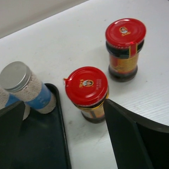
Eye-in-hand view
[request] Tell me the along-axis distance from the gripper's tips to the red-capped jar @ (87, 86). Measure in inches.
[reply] approx. 2.0in
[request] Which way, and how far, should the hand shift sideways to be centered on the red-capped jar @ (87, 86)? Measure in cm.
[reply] 3.4cm to the right
